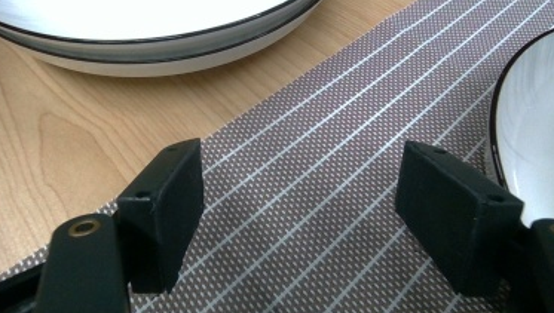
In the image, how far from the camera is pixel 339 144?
0.438 ft

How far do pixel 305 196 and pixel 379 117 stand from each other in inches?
2.03

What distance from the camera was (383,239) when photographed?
0.12m

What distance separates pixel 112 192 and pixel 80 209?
0.038 feet

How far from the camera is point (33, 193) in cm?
11.4

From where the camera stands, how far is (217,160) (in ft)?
0.41

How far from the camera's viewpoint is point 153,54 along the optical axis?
4.21 inches

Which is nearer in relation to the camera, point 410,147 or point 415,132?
point 410,147

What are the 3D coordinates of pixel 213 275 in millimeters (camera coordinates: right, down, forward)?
(-21, 39, 105)

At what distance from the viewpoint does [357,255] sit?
0.11 metres

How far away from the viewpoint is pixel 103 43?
0.10 meters

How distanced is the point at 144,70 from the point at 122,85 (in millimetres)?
35

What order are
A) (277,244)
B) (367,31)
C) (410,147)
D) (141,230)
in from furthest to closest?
(367,31), (277,244), (410,147), (141,230)

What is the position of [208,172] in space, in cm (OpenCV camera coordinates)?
(-2.6, 0.6, 12.3)

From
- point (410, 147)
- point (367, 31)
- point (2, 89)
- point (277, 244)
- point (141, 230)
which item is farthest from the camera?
point (367, 31)

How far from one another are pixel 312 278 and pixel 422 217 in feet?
0.14

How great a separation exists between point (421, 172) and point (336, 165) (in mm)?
45

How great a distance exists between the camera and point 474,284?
72 millimetres

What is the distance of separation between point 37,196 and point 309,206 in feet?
0.32

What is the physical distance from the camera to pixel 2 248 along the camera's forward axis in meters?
0.10

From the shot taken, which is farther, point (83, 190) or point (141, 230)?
point (83, 190)

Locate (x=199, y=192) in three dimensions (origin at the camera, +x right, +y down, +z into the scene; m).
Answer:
(-0.023, 0.011, 0.096)

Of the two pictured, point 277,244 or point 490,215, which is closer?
point 490,215
